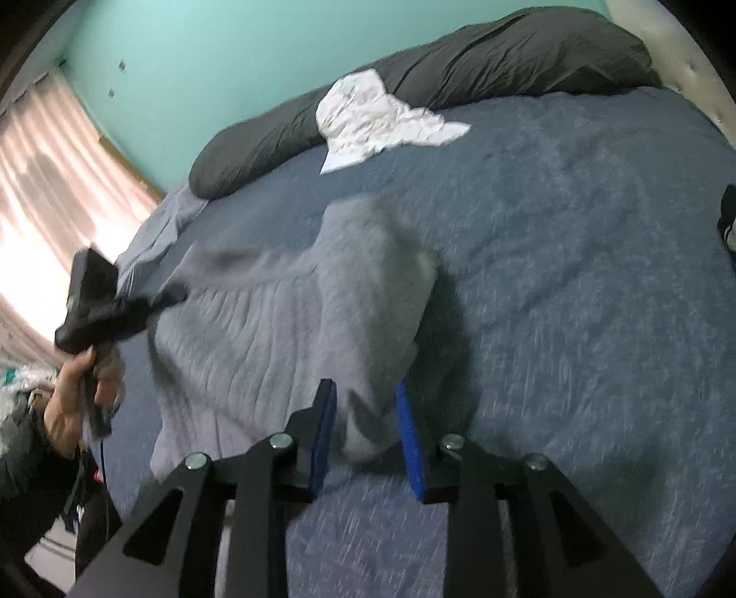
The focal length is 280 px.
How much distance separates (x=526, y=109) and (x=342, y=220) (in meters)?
0.567

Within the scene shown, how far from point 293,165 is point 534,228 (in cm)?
77.1

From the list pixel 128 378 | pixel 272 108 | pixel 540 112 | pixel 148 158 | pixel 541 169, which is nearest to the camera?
pixel 541 169

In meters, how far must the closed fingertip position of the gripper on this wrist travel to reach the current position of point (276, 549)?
0.091

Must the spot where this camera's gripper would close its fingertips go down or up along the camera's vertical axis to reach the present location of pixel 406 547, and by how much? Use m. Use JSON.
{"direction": "down", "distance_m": 0.133}

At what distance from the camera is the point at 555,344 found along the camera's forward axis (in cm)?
19.0

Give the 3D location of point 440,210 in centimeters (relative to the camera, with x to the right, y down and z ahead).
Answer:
(10.0, -14.0, 35.1)

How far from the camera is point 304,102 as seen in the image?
0.747 meters

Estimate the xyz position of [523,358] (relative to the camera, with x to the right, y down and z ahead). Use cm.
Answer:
(12.6, 3.4, 20.0)

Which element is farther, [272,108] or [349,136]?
[272,108]

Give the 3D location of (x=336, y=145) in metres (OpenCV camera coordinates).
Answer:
(-0.082, -0.471, 0.678)

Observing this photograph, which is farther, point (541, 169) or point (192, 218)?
point (192, 218)

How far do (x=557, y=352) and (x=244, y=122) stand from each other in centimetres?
132.7

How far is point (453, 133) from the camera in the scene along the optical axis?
1.559 feet

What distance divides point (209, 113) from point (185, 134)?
256 millimetres

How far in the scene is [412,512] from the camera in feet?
0.562

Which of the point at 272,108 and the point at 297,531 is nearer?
the point at 297,531

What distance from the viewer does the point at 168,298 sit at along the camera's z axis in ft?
0.812

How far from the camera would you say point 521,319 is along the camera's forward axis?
8.58 inches

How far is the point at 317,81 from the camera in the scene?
812mm

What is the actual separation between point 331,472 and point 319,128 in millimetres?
853

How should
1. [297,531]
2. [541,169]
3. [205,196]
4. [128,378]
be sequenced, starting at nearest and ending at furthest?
[297,531] → [541,169] → [128,378] → [205,196]

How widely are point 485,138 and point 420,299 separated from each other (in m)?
0.425

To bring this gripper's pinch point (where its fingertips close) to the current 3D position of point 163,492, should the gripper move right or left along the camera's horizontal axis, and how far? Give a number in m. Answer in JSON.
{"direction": "left", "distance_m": 0.056}

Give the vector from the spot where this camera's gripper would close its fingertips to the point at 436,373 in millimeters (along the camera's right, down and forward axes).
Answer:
(59, 13, 102)

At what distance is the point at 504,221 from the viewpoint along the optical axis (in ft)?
0.938

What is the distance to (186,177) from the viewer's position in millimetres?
1395
